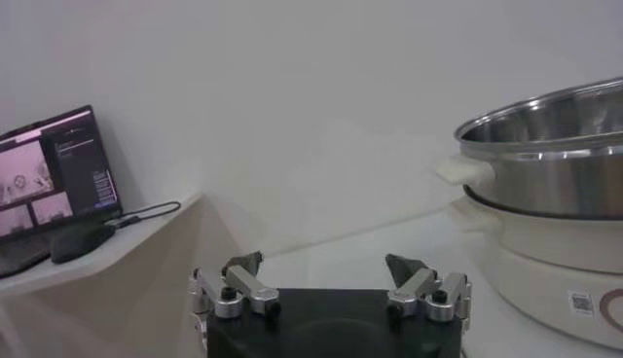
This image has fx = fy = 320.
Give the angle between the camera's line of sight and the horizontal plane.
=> 13°
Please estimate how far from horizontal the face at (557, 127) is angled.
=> 77°
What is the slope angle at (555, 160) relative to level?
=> 89°
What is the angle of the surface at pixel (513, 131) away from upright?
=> 18°
